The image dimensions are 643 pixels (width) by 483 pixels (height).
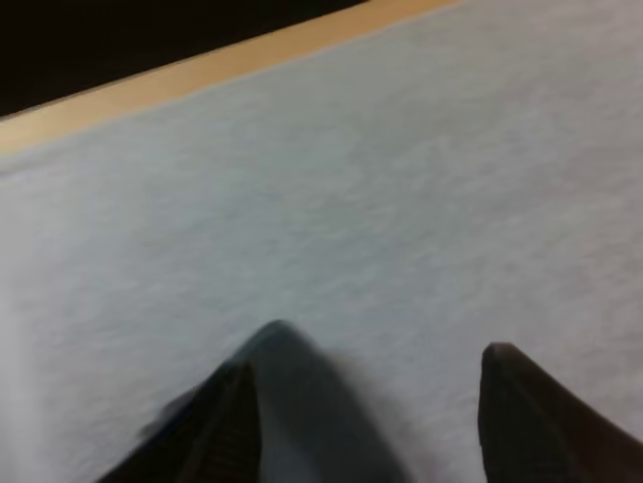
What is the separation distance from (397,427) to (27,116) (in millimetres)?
445

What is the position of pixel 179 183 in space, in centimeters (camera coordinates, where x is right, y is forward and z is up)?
(-13.6, 53.7, 6.0)

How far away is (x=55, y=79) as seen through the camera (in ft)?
1.979

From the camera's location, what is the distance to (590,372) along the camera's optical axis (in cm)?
44.3

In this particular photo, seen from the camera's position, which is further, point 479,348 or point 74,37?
point 74,37

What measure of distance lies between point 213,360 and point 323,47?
0.317m

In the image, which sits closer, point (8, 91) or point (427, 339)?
point (427, 339)

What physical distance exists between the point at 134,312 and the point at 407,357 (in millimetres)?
219

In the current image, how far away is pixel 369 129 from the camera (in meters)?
0.549

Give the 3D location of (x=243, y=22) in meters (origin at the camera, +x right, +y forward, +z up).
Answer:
(-0.091, 0.617, 0.230)

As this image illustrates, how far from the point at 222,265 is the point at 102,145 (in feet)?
0.560

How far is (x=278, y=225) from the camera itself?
513 millimetres

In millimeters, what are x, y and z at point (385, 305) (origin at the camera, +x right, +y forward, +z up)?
(40, 477, -42)

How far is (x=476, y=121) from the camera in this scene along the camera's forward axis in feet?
1.792

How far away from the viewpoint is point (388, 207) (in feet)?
1.687

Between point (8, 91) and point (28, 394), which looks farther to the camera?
point (8, 91)

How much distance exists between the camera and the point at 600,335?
1.491 feet

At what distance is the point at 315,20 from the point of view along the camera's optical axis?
611 millimetres

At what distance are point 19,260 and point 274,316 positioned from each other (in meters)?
0.225

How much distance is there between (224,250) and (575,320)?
28.0 centimetres

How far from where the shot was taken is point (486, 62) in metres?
0.573
